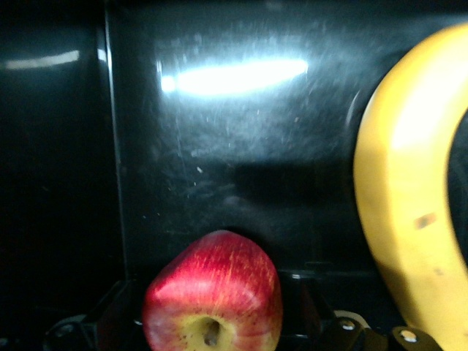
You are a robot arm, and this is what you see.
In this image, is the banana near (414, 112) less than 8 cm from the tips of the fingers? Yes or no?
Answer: No.
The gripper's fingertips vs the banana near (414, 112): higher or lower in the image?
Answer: Lower.
